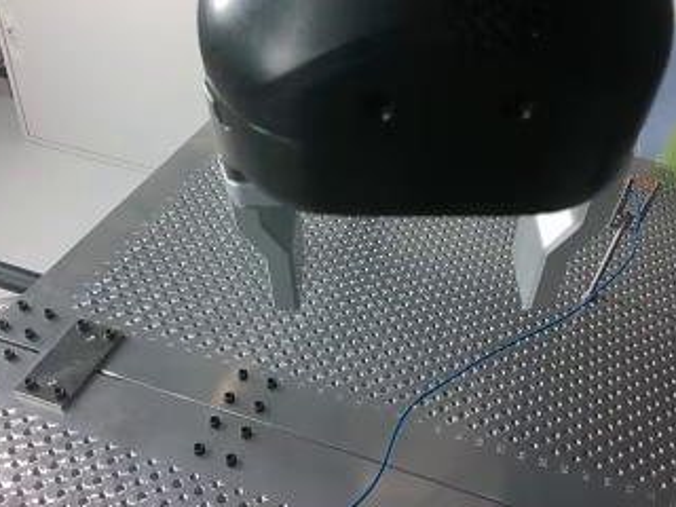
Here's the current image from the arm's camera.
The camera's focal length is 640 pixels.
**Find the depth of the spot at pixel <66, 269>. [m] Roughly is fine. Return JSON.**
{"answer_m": 0.72}

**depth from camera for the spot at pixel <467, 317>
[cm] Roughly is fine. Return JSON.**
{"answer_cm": 73}

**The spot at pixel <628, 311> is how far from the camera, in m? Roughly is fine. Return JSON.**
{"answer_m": 0.76}

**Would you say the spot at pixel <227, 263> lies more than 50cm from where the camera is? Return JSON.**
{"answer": true}

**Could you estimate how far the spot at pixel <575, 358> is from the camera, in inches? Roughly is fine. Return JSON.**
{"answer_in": 27}

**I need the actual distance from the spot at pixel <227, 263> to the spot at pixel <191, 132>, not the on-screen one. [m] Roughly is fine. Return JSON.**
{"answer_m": 1.26}

